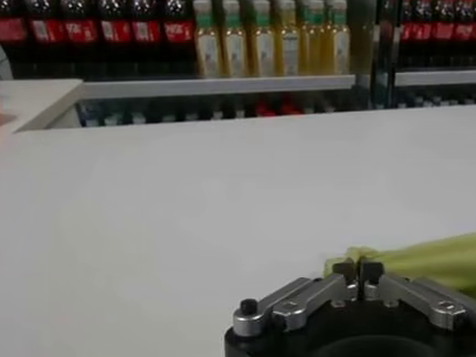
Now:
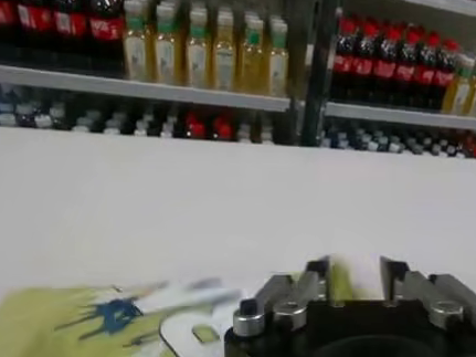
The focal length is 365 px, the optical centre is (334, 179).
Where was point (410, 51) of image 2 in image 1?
[467, 9]
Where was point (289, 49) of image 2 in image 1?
[349, 24]
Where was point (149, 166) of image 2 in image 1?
[300, 140]
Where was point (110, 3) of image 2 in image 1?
[182, 5]
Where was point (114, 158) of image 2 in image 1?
[265, 137]
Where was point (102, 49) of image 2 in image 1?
[176, 53]
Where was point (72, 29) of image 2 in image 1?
[150, 36]
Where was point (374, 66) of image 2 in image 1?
[434, 29]
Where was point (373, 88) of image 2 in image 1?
[433, 52]
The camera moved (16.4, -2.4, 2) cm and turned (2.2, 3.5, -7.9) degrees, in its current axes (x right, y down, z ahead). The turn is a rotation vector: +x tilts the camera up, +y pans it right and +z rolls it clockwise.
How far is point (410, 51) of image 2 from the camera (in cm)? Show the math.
Same point in image 1: (467, 9)
Lens distortion: small
Corrected for the turn = (467, 9) rotated by (-2.2, -3.5, 7.9) degrees = (461, 47)
Disparity in x = 461 - 410 = 51 px
Pixels from centre = 461 - 334 = 127 px
Depth = (focal length × move right - pixels from centre × move ahead) / disparity = (365 × 16.4 - 127 × 2) / 51 = (5986 - 254) / 51 = 5732 / 51 = 112.4 cm
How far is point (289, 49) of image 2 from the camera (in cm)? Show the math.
Same point in image 1: (349, 24)
Lens distortion: small
Corrected for the turn = (349, 24) rotated by (-2.2, -3.5, 7.9) degrees = (347, 43)
Disparity in x = 347 - 289 = 58 px
Pixels from centre = 347 - 334 = 13 px
Depth = (focal length × move right - pixels from centre × move ahead) / disparity = (365 × 16.4 - 13 × 2) / 58 = (5986 - 26) / 58 = 5960 / 58 = 102.8 cm
